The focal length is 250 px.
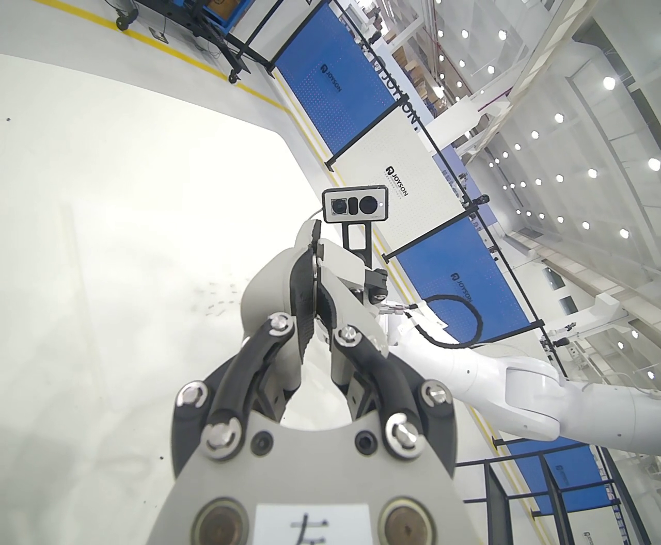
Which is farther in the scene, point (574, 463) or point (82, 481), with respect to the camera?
point (574, 463)

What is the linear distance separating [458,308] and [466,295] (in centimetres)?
18.8

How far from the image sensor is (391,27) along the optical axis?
5029mm

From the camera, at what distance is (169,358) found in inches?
9.34

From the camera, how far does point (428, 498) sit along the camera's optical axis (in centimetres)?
5.4

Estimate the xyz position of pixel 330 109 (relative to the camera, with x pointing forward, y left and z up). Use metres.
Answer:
(2.973, -0.115, 2.004)

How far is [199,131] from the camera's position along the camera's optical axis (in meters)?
0.417

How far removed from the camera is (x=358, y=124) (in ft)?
9.570

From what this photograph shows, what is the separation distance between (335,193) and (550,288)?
6494mm

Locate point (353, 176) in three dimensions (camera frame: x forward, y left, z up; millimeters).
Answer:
(3112, -414, 1218)

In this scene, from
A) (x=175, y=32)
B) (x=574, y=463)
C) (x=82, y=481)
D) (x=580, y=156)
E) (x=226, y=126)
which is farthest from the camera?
(x=580, y=156)

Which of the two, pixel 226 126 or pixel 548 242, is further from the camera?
pixel 548 242

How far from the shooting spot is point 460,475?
2062 millimetres

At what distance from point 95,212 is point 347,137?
326.6 centimetres

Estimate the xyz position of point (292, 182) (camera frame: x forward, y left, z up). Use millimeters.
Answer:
(614, 71, 225)

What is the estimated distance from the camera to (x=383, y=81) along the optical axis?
2665mm

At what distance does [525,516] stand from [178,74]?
582.1cm

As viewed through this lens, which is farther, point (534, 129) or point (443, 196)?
point (534, 129)

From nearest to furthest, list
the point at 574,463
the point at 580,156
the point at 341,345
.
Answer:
the point at 341,345 < the point at 574,463 < the point at 580,156

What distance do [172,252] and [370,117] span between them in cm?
321.7

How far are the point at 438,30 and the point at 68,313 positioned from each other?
25.006ft

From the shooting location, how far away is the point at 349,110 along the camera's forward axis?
2.898 meters

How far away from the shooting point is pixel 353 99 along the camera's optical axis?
9.324 ft
